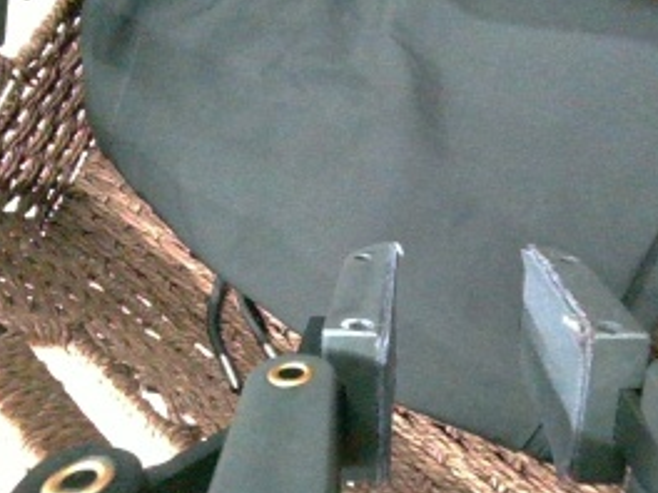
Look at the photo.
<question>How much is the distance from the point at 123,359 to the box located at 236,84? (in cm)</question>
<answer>Not found.</answer>
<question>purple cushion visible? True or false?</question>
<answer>False.</answer>
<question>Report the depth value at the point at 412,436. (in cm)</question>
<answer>Around 22.5 centimeters.</answer>
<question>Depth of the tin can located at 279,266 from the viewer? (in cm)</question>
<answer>Not found.</answer>
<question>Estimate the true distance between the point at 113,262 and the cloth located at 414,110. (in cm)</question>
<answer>Around 20.4 centimeters.</answer>
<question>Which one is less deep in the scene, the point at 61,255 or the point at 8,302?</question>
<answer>The point at 8,302.</answer>
